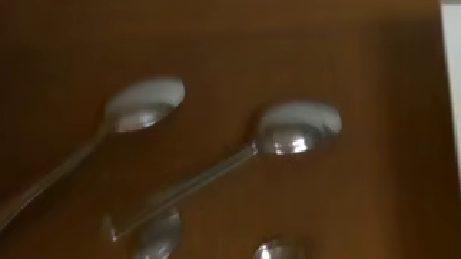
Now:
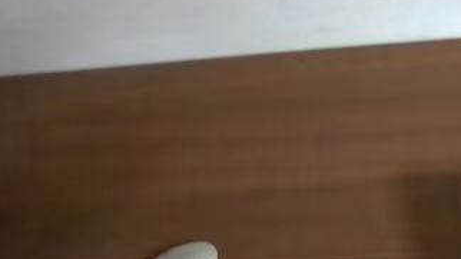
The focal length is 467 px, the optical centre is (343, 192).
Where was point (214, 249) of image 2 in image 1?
[181, 84]
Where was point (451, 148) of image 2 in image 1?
out of view
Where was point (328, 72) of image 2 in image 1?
out of view
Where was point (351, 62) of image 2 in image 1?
out of view
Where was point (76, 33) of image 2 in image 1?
out of view
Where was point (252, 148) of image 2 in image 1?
out of view
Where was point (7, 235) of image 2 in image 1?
out of view
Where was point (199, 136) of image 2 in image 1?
out of view
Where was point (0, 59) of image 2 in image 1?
out of view
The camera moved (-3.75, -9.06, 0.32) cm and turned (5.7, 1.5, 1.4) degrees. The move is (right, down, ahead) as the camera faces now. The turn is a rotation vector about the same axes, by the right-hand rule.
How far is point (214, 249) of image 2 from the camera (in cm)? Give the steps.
In image 1: (181, 84)
Lens distortion: small
With the camera's turn undone = (181, 84) rotated by (-5.7, -1.5, -1.4) degrees = (168, 135)
Disparity in y = 135 − 249 = -114 px
Pixels from centre = 135 − 192 = -57 px
Depth = (focal length × move down − pixels from centre × move ahead) ÷ disparity = (467 × (-9.06) − (-57) × 0.32) ÷ (-114) = (-4231.02 − (-18.24)) ÷ (-114) = -4212.78 ÷ (-114) = 37.0 cm
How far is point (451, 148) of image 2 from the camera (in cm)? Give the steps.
In image 1: out of view, so can't triangulate
Depth by eye ≈ 40.6 cm
